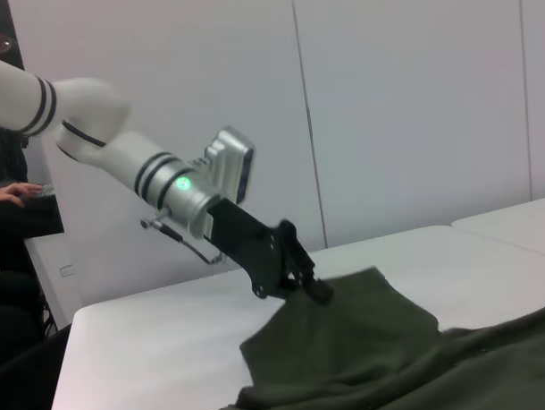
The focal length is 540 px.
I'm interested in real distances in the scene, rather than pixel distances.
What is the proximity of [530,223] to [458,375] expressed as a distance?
0.51m

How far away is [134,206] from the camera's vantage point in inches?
33.93

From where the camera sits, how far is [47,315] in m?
1.72

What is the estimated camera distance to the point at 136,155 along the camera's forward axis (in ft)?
1.90

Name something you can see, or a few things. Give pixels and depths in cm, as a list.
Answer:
- pale panel wall [414, 109]: 94.1 cm

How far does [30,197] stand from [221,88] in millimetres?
1021

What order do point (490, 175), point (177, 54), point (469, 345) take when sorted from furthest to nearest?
1. point (490, 175)
2. point (177, 54)
3. point (469, 345)

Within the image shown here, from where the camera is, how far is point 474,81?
0.95 m

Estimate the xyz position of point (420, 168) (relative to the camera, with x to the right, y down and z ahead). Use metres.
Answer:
(0.263, -0.064, 0.963)

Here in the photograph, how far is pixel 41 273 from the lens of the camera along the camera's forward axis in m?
1.63

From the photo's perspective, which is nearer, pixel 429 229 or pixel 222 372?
pixel 222 372

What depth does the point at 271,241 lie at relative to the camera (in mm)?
516

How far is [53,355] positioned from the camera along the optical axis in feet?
2.31

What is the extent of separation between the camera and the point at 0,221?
158.3 cm

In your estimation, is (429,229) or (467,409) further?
(429,229)

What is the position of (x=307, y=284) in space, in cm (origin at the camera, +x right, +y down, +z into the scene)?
(3.4, 7.6, 52.1)

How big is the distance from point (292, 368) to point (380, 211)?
502mm

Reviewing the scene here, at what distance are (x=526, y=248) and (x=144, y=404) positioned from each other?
0.54m
